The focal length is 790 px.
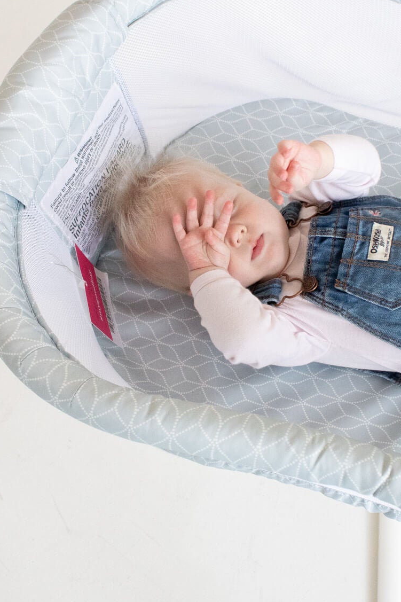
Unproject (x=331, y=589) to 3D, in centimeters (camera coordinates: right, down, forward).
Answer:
(20, 44, 124)

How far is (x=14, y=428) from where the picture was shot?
1.38m

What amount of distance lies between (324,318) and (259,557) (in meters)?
0.45

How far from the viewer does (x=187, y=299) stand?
1.13 metres

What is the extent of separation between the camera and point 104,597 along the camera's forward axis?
127 centimetres

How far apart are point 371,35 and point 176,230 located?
40 cm

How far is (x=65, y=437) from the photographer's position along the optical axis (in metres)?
1.37

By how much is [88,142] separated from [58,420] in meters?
0.55

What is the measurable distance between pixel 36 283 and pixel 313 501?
0.63m

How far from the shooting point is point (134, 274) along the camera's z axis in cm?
115

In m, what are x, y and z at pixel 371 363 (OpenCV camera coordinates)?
(0.23, 0.08, 1.04)

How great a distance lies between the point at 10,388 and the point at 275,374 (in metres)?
0.56

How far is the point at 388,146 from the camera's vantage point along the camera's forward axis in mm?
1217

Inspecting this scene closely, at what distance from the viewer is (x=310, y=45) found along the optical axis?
1.13m

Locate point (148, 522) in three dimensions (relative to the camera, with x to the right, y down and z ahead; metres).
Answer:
(-0.08, 0.35, 1.30)

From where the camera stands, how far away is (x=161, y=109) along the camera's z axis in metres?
1.16

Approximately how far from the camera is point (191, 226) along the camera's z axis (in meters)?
1.04

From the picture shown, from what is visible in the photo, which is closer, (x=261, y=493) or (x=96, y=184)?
(x=96, y=184)

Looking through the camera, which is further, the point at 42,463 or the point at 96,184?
the point at 42,463

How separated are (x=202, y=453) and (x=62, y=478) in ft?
1.94
